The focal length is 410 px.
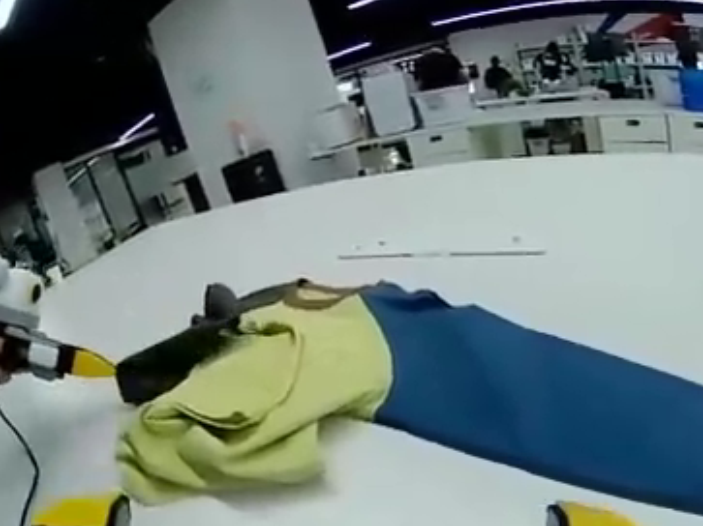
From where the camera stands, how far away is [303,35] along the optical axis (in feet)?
9.949

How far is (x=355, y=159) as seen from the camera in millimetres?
3244

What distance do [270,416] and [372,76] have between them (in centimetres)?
243.4

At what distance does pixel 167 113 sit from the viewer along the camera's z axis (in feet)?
10.790

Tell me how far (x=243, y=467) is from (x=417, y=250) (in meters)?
0.357

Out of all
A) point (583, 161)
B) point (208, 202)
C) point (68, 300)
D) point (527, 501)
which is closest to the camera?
point (527, 501)

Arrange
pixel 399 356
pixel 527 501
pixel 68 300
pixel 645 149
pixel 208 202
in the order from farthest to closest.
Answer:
pixel 208 202
pixel 645 149
pixel 68 300
pixel 399 356
pixel 527 501

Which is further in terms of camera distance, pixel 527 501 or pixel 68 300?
pixel 68 300

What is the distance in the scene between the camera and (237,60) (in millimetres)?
2640

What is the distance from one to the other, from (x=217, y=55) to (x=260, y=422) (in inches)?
122.79

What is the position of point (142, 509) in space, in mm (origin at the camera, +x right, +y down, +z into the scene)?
(-151, 175, 226)

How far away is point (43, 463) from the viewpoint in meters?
0.298

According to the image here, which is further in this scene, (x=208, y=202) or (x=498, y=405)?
(x=208, y=202)

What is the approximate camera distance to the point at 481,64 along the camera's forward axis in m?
5.257

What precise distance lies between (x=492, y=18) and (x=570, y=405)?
20.673 ft

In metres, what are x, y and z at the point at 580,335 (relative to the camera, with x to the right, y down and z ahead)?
(0.176, 0.051, 0.274)

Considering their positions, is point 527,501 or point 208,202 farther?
point 208,202

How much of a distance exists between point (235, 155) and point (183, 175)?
805mm

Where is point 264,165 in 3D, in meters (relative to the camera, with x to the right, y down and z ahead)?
(-0.586, -0.679, 2.697)

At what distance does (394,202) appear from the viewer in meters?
0.780

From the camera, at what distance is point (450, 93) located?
7.350 ft

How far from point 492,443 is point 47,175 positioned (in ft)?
19.886

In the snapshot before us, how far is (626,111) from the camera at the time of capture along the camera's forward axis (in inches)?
66.19
